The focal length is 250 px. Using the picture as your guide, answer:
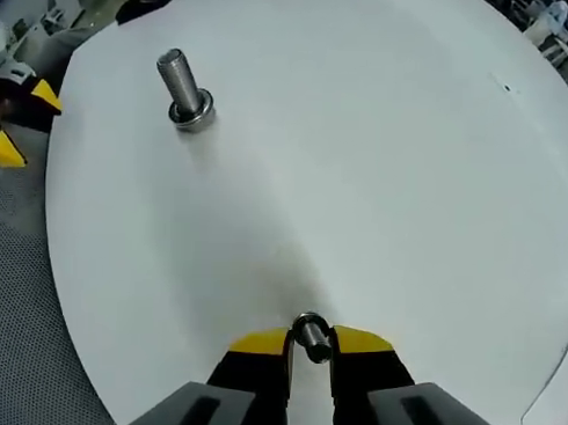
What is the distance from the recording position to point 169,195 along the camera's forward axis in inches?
6.51

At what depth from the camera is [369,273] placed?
147mm

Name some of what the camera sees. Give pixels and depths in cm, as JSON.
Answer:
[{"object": "stud", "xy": [184, 86], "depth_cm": 14.1}, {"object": "small metal washer", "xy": [313, 332], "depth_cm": 11.4}]

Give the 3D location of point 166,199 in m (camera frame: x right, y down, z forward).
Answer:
(-0.086, -0.010, 0.165)

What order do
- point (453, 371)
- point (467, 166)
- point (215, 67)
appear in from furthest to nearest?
point (215, 67) > point (467, 166) > point (453, 371)

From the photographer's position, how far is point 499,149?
0.175 m

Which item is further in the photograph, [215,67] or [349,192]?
[215,67]

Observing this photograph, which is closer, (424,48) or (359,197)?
(359,197)

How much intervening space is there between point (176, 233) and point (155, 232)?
18 mm

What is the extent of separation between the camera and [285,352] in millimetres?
79

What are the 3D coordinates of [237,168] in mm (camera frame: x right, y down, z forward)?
(-33, -31, 170)

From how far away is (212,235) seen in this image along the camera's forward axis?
0.513 ft

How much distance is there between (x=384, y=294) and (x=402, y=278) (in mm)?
17

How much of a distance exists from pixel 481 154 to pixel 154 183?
28.7 centimetres

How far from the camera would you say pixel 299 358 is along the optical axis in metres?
0.132

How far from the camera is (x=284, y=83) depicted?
19.3 cm

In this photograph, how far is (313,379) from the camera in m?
0.128

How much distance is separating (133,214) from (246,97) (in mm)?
130
